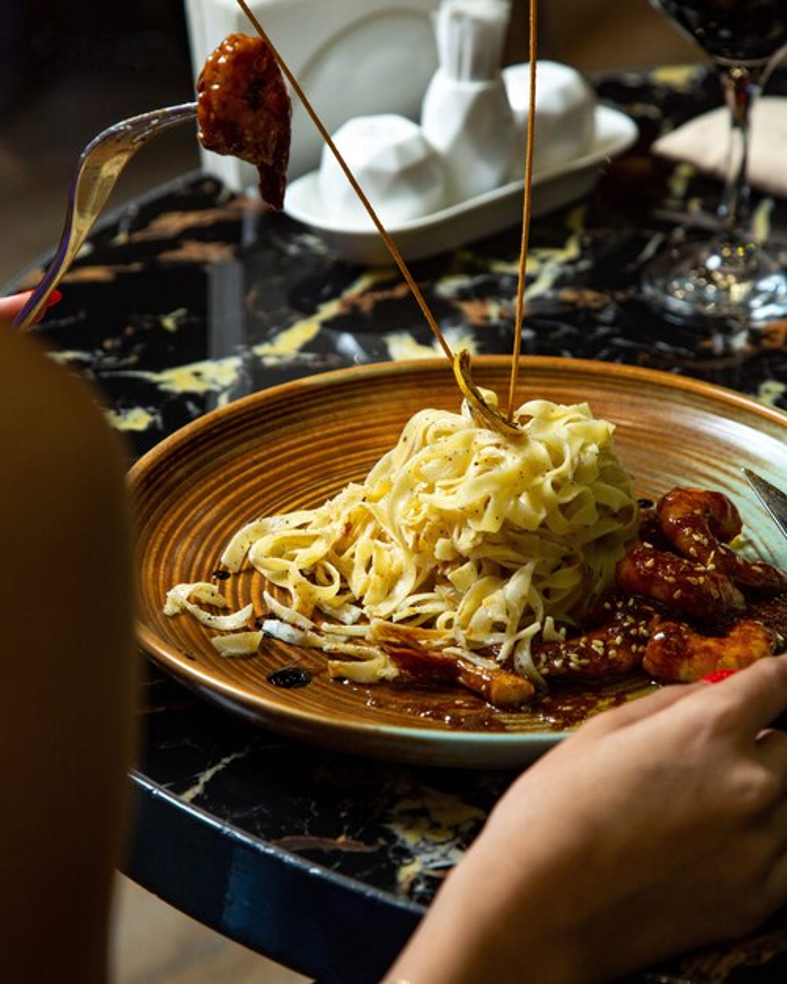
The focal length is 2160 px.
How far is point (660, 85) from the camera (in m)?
1.428
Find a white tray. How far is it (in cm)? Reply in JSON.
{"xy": [470, 209], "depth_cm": 118.5}
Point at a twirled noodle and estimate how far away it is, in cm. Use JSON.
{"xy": [453, 541], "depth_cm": 84.4}
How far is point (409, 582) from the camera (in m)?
0.843
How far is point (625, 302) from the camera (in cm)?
115.4
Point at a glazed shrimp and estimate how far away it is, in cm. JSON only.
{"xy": [706, 649], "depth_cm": 78.1}
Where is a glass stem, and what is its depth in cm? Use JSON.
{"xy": [739, 143], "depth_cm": 115.7}
